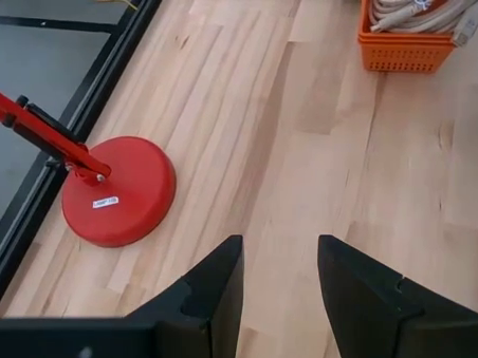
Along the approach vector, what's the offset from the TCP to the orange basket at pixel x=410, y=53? 34.1 cm.
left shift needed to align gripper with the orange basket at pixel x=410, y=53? No.
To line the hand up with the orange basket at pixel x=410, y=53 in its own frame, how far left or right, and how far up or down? Right: 17.7 cm, then up: 7.4 cm.
